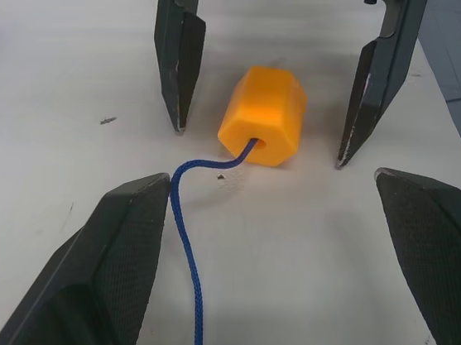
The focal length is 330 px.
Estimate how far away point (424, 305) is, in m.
0.075
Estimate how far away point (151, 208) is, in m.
0.085
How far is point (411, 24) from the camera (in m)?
0.117
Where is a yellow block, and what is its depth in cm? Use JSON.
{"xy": [265, 111], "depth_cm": 12.0}
